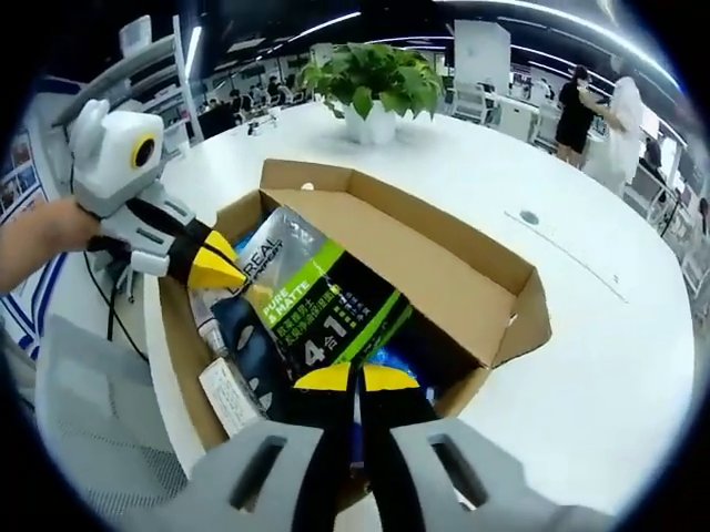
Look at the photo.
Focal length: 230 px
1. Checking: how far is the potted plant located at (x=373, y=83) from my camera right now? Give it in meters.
That's 0.423 meters.
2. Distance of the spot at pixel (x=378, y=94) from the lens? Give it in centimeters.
It's roughly 43.8 centimeters from the lens.
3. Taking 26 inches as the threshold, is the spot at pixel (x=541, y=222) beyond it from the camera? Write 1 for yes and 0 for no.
0
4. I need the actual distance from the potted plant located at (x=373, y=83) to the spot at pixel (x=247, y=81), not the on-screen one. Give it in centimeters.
They're about 654.2 centimeters apart.
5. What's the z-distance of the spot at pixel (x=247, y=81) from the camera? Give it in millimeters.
About 4317 millimeters.
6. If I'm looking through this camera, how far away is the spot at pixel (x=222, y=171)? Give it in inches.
That's 23.6 inches.
